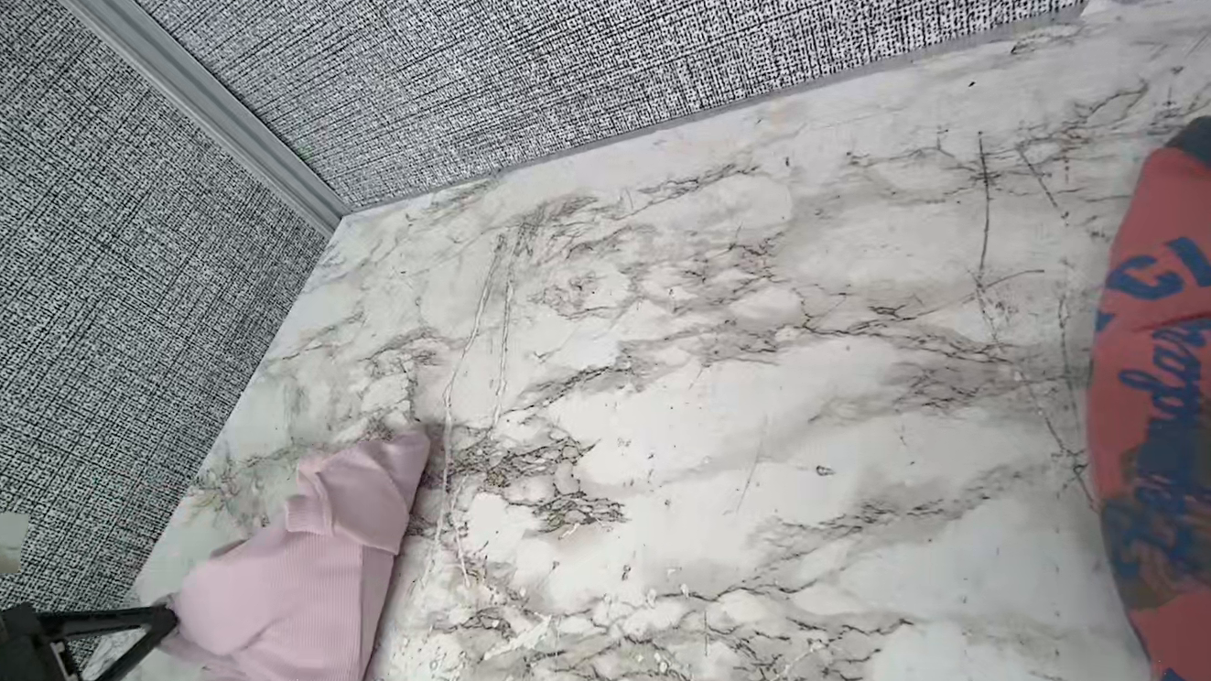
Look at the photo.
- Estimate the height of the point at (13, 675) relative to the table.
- ~13.7 cm
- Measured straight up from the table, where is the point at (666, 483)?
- ~0.0 cm
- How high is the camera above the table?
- ~29.0 cm
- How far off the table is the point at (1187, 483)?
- ~4.3 cm
